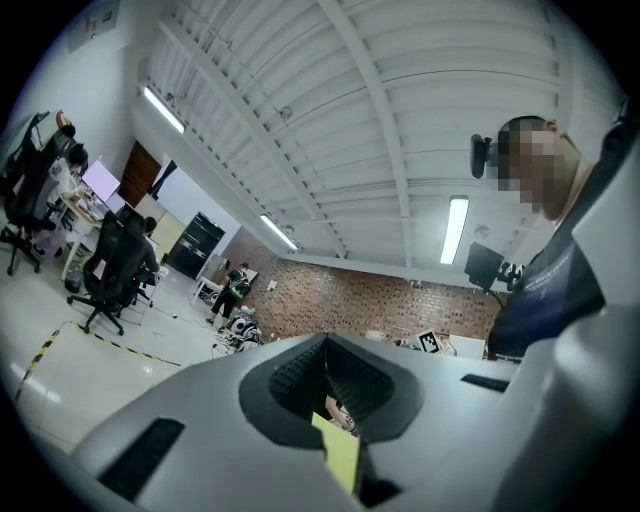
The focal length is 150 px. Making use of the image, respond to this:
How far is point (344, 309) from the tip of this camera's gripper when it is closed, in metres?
3.036

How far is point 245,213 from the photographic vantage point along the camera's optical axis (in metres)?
3.562

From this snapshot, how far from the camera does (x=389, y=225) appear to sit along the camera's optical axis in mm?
2373

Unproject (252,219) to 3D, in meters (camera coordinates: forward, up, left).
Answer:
(3.732, 1.039, 1.879)

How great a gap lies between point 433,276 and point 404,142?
230.0 cm

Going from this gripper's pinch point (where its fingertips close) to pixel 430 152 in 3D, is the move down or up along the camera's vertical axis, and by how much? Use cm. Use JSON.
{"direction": "up", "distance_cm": 115.2}

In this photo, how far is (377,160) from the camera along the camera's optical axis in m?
1.535

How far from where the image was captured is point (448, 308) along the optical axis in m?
2.044

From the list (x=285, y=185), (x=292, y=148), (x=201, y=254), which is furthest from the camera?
(x=201, y=254)

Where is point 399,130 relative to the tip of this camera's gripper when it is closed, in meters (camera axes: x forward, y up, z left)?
(1.035, 1.330, -0.746)

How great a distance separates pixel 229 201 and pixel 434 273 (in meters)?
4.737

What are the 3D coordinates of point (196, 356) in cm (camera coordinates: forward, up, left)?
(139.6, -125.6, 162.5)

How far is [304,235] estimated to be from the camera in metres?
3.860

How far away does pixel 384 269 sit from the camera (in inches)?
118.81

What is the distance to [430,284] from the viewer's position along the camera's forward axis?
2.411m

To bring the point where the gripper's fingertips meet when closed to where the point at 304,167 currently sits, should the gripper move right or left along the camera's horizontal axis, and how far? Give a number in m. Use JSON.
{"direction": "left", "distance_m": 0.287}

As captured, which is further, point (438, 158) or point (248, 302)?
point (248, 302)

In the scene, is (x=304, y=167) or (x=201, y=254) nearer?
(x=304, y=167)

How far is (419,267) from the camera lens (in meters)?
2.671

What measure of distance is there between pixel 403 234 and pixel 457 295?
1438 millimetres

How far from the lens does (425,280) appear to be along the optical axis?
2481 millimetres

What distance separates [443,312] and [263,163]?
3907 millimetres

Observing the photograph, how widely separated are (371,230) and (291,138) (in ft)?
6.408

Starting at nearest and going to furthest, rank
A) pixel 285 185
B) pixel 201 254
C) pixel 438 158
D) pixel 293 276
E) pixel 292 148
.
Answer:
pixel 438 158 < pixel 292 148 < pixel 285 185 < pixel 293 276 < pixel 201 254

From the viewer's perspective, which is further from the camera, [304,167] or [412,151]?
[304,167]

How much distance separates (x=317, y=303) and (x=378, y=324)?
1.398 m

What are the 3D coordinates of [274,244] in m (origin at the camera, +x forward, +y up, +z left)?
(4.453, 0.429, 1.484)
